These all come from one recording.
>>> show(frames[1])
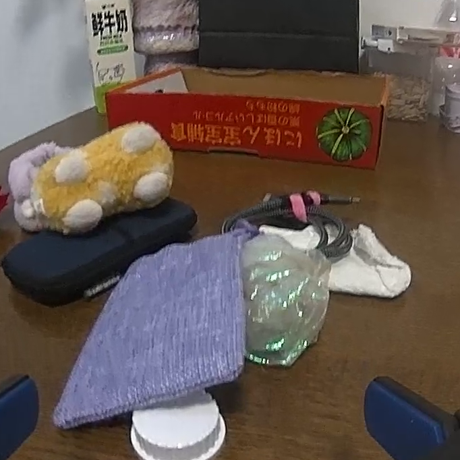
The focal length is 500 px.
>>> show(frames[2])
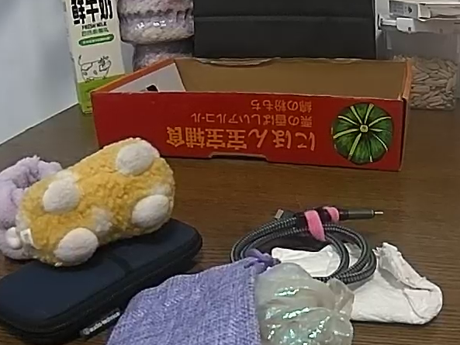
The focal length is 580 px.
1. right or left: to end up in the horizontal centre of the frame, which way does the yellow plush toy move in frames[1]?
right
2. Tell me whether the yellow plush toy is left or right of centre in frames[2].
left
